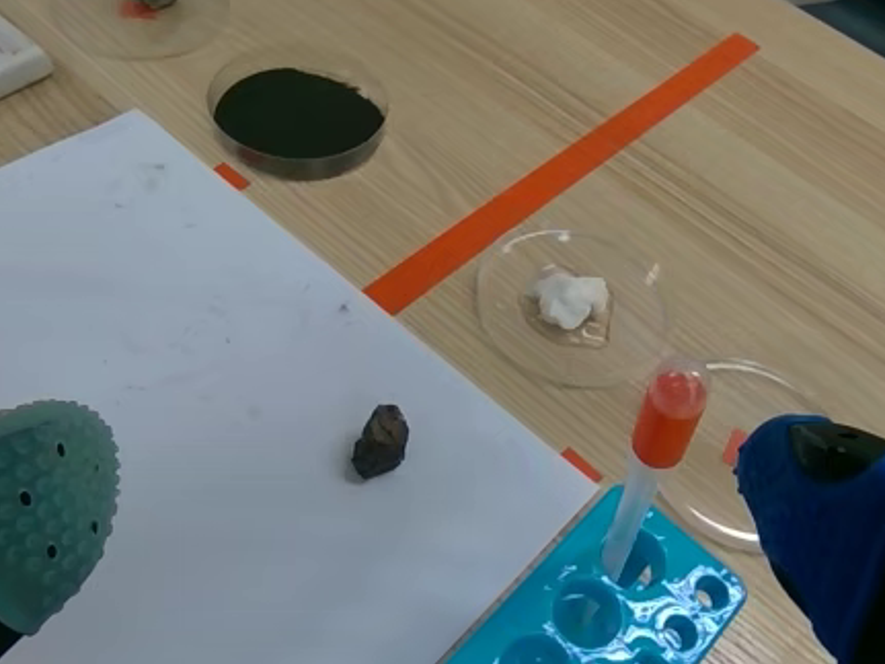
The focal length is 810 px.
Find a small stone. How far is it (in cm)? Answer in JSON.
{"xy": [380, 443], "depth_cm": 30.3}
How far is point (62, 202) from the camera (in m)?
0.362
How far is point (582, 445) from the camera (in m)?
0.337
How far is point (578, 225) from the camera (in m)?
0.402
